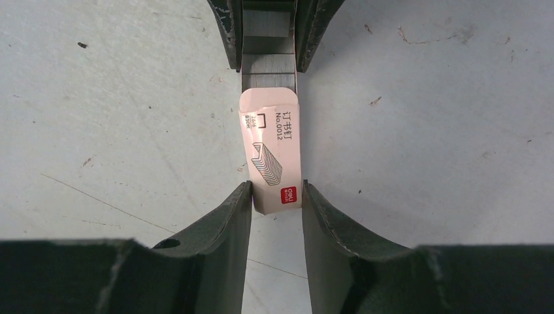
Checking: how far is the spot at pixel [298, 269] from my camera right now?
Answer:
The spot at pixel [298, 269] sits about 18.3 centimetres away.
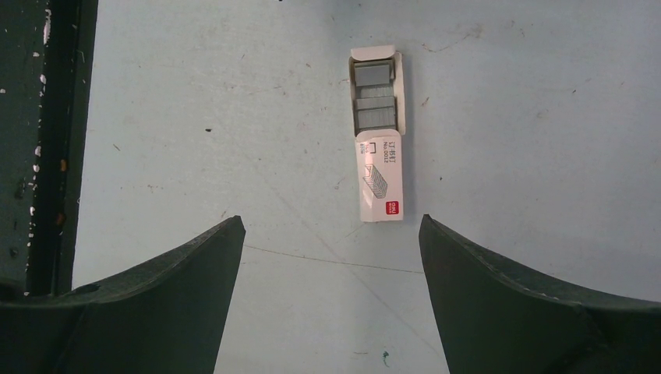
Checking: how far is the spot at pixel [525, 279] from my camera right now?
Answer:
The spot at pixel [525, 279] sits about 8.3 centimetres away.
